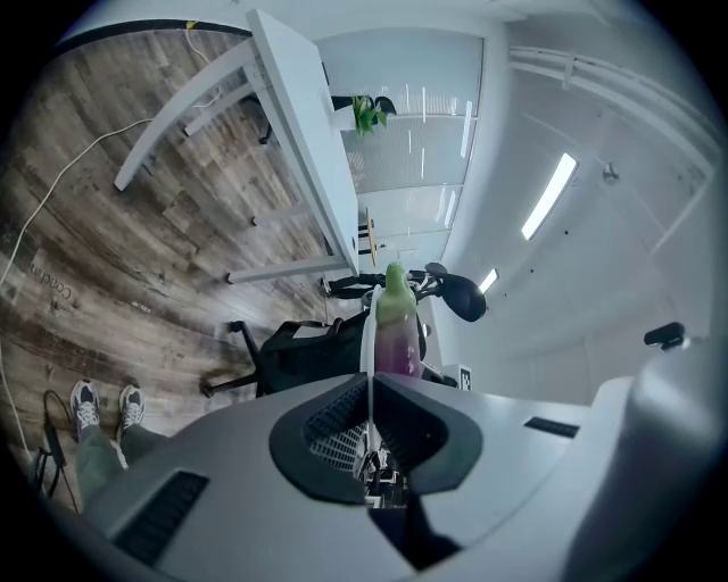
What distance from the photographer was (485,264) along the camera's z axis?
3516 millimetres

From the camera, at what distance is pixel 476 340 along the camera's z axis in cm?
399.4

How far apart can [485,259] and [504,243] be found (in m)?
0.714

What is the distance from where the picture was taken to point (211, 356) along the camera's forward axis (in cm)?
66.6

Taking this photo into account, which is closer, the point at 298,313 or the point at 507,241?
the point at 298,313

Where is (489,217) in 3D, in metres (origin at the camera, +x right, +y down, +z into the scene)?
(2.518, -1.465, 2.901)

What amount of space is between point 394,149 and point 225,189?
2164mm

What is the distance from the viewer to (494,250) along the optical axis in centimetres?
310.5

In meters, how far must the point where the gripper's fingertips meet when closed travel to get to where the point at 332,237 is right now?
0.562

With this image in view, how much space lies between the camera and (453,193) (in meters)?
2.563

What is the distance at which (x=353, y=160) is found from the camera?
2.114m

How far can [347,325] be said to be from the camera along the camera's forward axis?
2.449 feet

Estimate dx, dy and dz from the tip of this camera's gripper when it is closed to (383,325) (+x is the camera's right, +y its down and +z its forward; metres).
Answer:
(0.006, -0.026, 0.019)

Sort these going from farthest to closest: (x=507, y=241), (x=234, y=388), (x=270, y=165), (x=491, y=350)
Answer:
(x=491, y=350) → (x=507, y=241) → (x=270, y=165) → (x=234, y=388)

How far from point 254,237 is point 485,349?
517.6cm

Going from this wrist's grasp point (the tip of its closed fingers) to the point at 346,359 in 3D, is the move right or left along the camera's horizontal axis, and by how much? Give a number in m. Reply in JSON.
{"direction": "left", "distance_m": 0.084}

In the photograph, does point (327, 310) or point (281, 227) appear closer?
point (281, 227)

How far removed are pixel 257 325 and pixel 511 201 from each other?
12.852 ft

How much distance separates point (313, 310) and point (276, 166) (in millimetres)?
1593

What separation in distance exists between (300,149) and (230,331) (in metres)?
0.984

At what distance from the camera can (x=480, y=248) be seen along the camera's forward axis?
11.421 feet

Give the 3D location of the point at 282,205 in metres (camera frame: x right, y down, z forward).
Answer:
(-0.801, -0.814, 1.463)

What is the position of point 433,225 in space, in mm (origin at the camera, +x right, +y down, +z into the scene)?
(1375, -1294, 3220)

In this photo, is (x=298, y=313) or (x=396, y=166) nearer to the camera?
(x=298, y=313)

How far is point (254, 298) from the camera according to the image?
3.469 feet

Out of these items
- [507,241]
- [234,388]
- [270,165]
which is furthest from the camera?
[507,241]

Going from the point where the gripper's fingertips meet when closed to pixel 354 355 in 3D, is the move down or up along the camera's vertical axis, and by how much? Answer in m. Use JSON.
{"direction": "down", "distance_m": 0.203}
